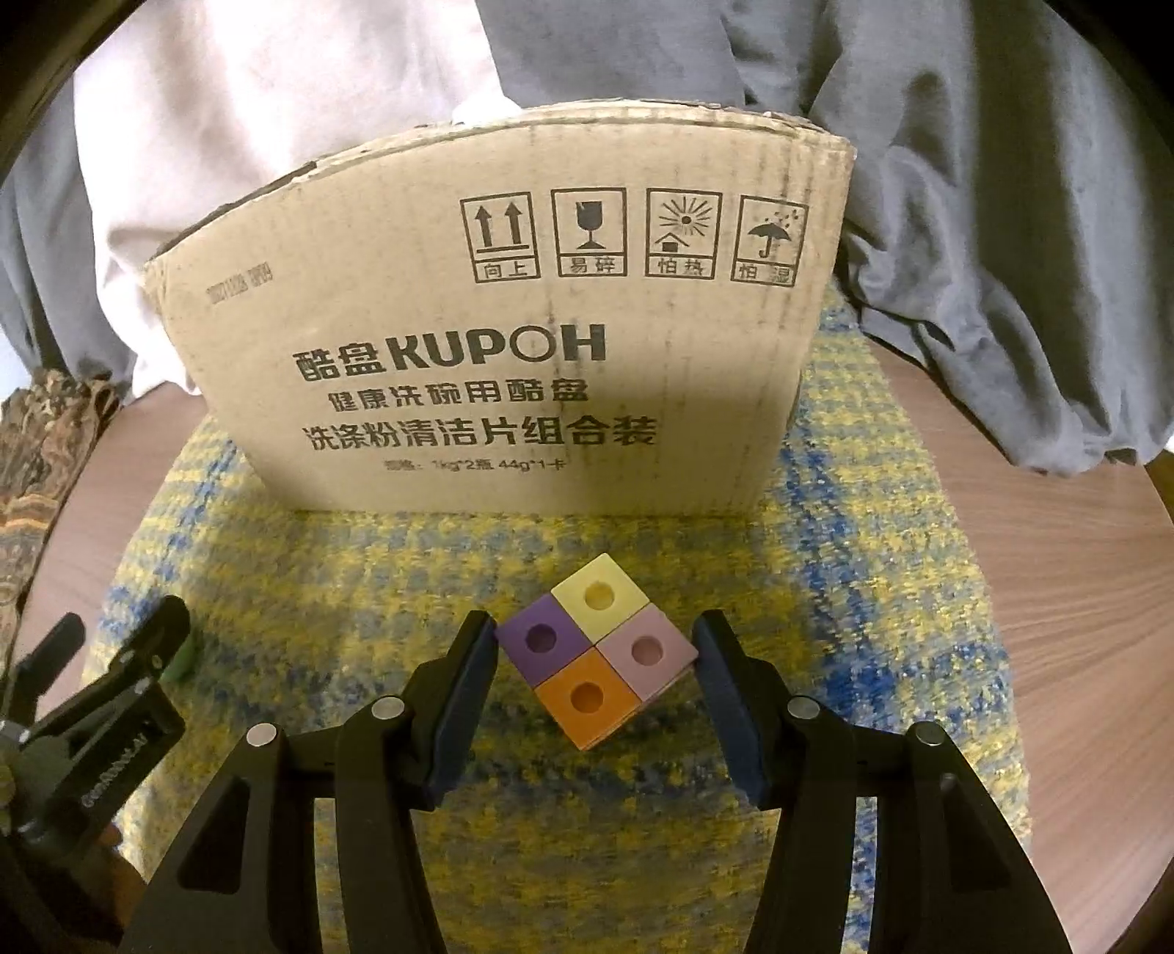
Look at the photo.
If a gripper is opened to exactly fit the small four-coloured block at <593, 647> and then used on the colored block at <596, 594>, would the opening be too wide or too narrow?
too wide

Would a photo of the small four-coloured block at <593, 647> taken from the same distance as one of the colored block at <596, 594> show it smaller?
no

